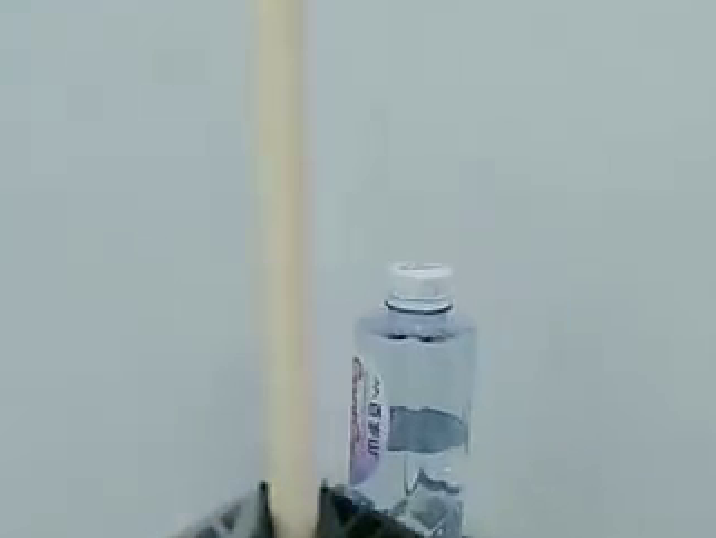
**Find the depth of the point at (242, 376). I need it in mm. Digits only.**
719

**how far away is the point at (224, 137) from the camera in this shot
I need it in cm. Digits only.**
66.7

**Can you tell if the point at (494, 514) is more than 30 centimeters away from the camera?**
yes

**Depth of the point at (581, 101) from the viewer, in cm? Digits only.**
62.4

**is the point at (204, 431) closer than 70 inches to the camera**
yes

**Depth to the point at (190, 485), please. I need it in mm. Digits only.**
688

